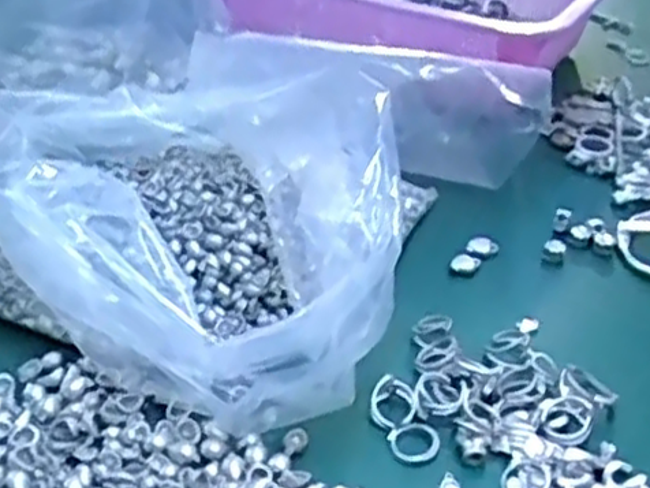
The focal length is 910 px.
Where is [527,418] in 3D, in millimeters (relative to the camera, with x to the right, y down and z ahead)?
(88, 76, 393)

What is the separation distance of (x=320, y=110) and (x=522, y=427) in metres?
0.183

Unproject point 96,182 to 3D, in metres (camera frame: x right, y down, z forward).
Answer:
(-0.113, -0.030, 0.463)

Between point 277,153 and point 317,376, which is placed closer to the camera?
point 317,376

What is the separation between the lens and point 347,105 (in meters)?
0.458

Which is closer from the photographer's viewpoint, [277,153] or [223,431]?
[223,431]

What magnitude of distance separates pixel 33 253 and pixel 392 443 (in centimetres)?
17.4

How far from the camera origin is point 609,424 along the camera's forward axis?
1.272 feet

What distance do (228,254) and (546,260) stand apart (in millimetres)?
174

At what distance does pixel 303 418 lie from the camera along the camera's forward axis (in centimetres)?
39.3

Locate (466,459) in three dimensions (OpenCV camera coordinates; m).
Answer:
(0.059, 0.090, 0.379)

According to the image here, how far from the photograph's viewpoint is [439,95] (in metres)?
0.497

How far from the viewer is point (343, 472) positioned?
0.375 metres

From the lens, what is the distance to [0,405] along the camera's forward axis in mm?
398

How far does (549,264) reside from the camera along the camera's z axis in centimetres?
49.2

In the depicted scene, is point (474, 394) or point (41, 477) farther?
point (474, 394)

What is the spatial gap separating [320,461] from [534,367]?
0.106m

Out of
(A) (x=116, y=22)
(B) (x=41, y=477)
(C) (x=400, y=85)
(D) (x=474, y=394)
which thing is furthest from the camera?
(A) (x=116, y=22)

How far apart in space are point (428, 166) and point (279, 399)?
0.197 m

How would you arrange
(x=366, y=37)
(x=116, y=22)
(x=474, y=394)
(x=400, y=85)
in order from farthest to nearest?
(x=366, y=37) > (x=116, y=22) > (x=400, y=85) > (x=474, y=394)

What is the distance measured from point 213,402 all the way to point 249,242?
0.091 m

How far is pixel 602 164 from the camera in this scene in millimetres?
552

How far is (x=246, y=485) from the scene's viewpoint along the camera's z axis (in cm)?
36.2
